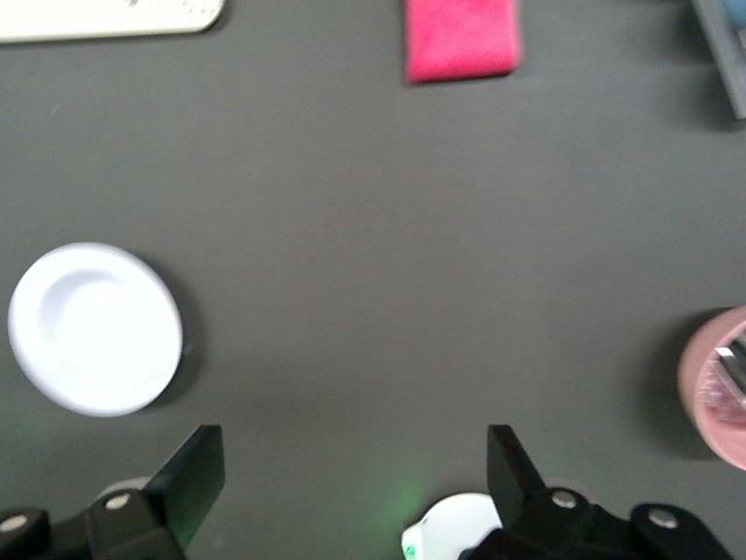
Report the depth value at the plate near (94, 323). Roughly 59.7 centimetres.
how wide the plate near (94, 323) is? Roughly 22.6 centimetres.
